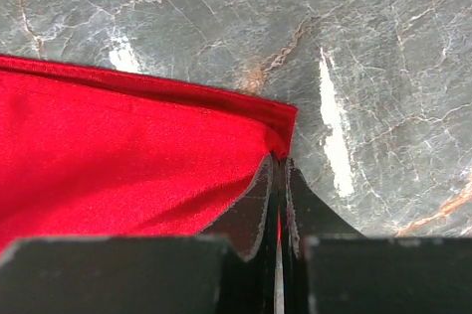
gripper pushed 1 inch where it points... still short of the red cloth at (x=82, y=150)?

no

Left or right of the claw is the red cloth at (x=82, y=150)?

For the red cloth at (x=82, y=150), it's left.

